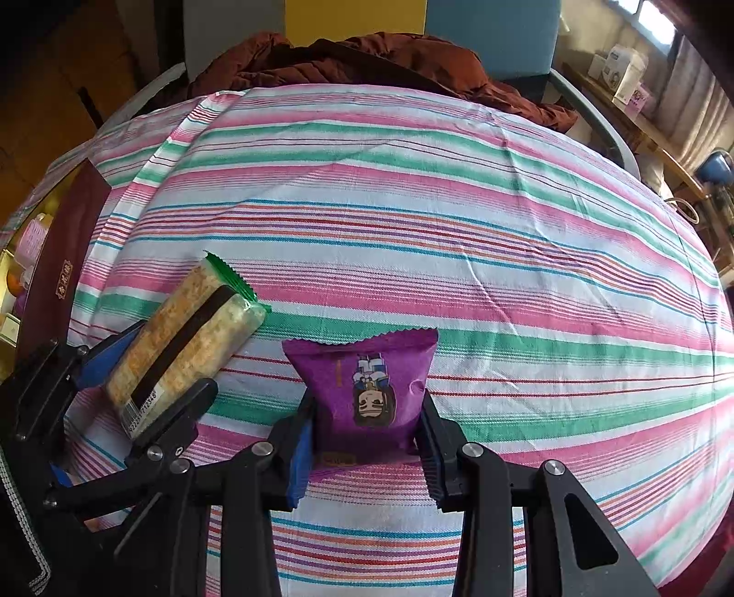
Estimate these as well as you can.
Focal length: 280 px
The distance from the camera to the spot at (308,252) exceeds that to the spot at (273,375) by 2.6 centimeters.
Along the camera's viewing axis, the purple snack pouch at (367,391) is 9.3 centimeters out.
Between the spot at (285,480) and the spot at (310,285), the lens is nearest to the spot at (285,480).
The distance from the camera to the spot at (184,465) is 6.3 centimeters.
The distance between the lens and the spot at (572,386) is 13.1 centimeters.
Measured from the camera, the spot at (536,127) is 23.1 centimeters away.
